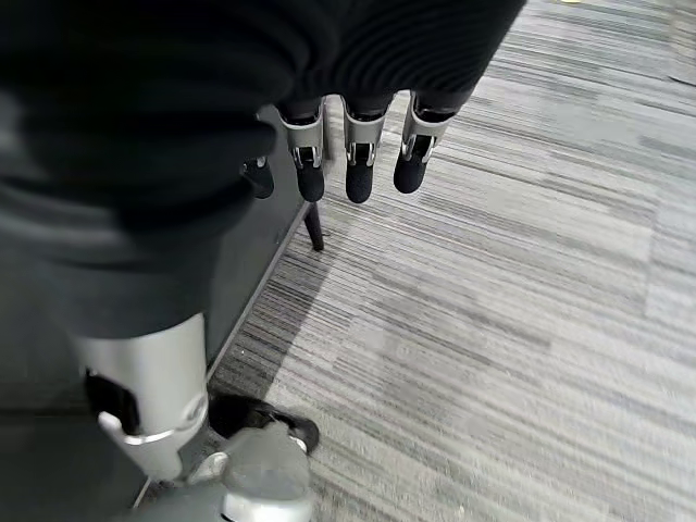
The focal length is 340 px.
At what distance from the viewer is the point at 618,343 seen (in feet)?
1.87

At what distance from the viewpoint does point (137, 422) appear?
0.08 m

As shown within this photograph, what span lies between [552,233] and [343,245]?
40.1cm

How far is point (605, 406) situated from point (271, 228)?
0.58 m

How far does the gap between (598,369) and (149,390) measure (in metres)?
0.69

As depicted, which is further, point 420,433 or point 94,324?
point 420,433

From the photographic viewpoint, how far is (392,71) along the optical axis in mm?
69

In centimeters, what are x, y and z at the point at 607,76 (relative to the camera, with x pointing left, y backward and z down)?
(-64.6, -79.6, -47.0)

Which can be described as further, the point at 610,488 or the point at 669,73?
the point at 669,73

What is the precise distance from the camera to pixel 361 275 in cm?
65.0

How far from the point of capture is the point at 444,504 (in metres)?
0.50

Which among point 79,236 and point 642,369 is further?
point 642,369

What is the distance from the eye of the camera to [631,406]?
1.745ft

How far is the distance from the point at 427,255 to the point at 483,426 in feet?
1.00

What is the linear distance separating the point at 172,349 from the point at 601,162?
0.90 metres

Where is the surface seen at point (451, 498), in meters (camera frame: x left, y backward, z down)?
(-0.177, -0.505, 0.325)

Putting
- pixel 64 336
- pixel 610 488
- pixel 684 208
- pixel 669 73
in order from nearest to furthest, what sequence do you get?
pixel 64 336 < pixel 610 488 < pixel 684 208 < pixel 669 73

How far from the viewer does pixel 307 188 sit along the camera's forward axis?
168 mm

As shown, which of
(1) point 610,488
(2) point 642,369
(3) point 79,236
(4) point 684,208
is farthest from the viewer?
(4) point 684,208

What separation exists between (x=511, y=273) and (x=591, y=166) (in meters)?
0.31

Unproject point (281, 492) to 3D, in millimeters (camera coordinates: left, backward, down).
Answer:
(40, -271, 170)

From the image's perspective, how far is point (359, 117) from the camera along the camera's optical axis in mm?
118

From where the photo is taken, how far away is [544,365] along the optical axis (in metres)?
0.56
